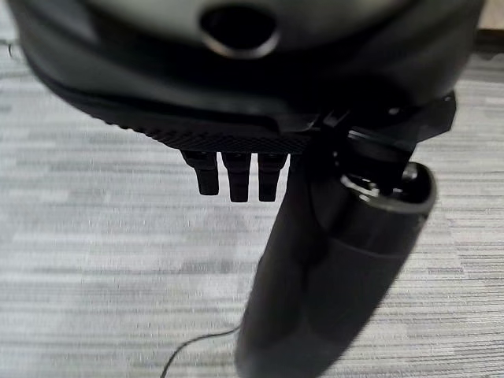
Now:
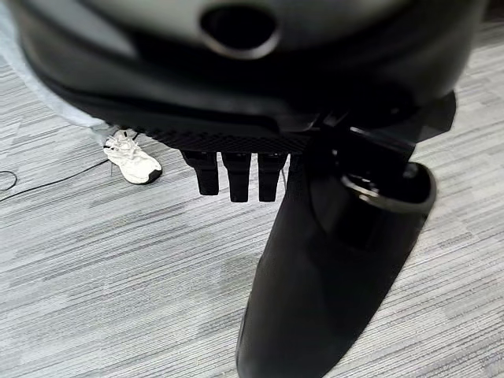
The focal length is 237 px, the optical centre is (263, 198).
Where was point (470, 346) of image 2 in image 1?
[418, 365]
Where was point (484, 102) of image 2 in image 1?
out of view
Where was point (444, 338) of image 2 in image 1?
[397, 350]
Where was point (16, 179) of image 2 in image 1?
hidden
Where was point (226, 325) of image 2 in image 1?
[207, 273]
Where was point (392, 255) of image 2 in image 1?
on the gripper
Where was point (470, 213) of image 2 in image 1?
[471, 250]
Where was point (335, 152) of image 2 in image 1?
on the gripper
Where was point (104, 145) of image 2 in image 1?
hidden
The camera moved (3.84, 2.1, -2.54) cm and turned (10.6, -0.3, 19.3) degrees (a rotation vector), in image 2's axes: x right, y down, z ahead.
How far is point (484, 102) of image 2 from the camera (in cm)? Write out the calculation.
Match in image 1: out of view, so can't triangulate
Depth by eye ~ 83.5 cm
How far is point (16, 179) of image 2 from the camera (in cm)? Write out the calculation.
Match in image 1: hidden, so can't triangulate
Depth by eye ~ 88.2 cm
